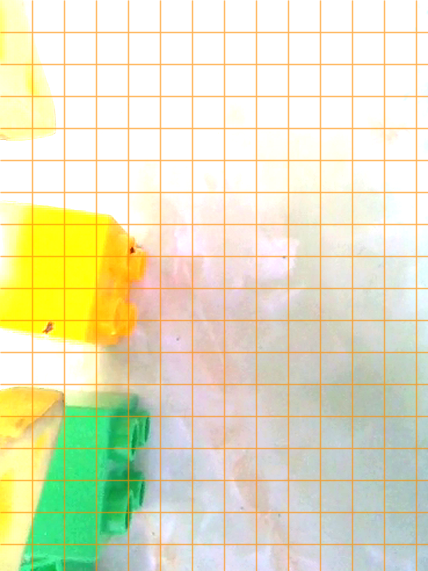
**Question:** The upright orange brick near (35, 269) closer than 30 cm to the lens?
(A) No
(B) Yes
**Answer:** (B)

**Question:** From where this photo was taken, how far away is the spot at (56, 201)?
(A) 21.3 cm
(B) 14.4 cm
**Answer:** (B)

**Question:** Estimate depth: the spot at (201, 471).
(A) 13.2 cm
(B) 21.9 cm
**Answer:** (A)

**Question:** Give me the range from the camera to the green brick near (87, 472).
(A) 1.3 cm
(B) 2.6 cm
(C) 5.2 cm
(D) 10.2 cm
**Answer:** (D)

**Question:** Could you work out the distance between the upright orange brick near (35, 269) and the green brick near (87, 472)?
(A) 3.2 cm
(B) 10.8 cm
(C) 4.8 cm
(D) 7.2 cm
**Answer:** (C)

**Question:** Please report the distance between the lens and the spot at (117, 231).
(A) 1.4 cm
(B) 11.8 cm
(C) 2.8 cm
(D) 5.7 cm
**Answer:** (B)

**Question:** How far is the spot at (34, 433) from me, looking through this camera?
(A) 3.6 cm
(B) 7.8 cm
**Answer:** (B)

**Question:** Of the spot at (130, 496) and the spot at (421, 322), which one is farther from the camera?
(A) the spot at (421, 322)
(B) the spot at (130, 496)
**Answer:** (A)

